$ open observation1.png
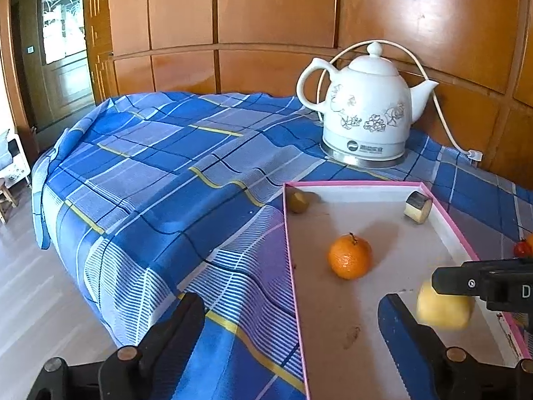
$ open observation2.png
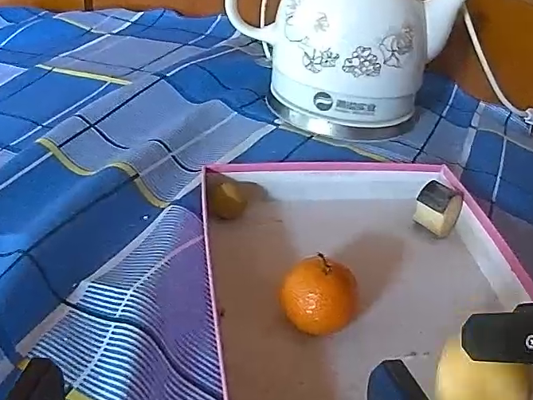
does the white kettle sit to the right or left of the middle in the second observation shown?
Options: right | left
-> right
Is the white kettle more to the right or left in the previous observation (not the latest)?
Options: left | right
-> right
